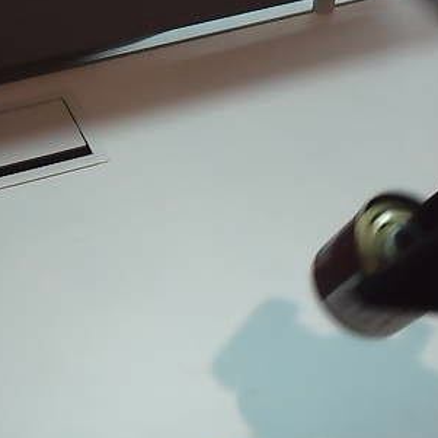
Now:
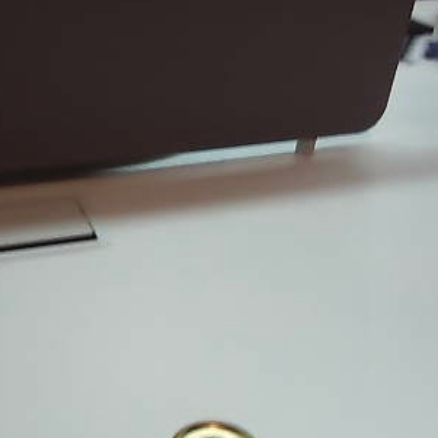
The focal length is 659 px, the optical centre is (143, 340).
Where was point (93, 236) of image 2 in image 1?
[86, 149]
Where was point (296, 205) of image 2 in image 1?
[315, 86]
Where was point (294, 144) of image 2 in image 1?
[310, 2]
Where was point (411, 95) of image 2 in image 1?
out of view
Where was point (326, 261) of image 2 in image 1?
[351, 160]
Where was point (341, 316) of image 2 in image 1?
hidden
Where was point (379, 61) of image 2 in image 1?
out of view
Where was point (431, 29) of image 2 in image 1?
out of view
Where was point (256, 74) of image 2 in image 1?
out of view
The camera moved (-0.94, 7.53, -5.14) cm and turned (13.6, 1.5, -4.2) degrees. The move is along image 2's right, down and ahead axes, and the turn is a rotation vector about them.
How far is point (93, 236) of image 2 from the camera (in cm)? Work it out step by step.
Match in image 1: (86, 149)
Lens distortion: small
Corrected for the turn = (86, 149) rotated by (-13.6, -1.5, 4.2) degrees = (79, 306)
Parallax in y = 306 - 236 = 70 px
Pixels from centre = 306 - 340 = -34 px
Depth = (focal length × move down - pixels from centre × move ahead) / parallax = (659 × 7.53 - (-34) × (-5.14)) / 70 = (4962.27 - 174.76) / 70 = 4787.51 / 70 = 68.4 cm
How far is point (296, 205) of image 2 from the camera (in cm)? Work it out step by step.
Match in image 1: (315, 86)
Lens distortion: small
Corrected for the turn = (315, 86) rotated by (-13.6, -1.5, 4.2) degrees = (299, 266)
Parallax in y = 266 - 205 = 61 px
Pixels from centre = 266 - 340 = -74 px
Depth = (focal length × move down - pixels from centre × move ahead) / parallax = (659 × 7.53 - (-74) × (-5.14)) / 61 = (4962.27 - 380.36) / 61 = 4581.91 / 61 = 75.1 cm
